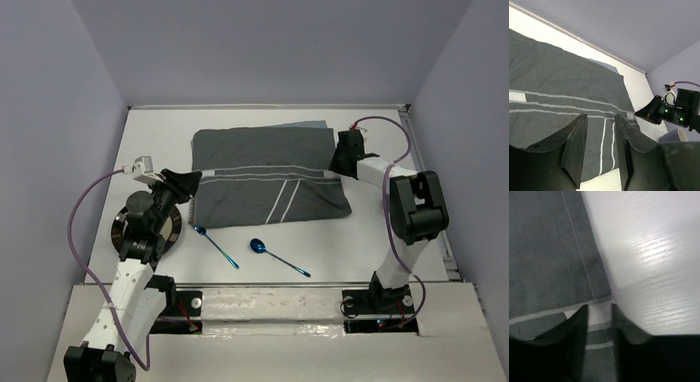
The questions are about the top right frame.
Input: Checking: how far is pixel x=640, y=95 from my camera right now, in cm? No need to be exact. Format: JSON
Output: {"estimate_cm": 84}
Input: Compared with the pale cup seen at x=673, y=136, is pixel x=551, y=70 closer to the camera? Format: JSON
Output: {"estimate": true}
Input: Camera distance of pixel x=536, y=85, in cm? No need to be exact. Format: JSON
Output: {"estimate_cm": 41}
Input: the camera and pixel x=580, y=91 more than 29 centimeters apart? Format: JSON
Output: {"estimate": true}
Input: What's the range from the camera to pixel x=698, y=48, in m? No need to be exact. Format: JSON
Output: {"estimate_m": 0.85}
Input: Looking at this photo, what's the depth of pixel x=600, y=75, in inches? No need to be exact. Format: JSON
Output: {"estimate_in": 25}
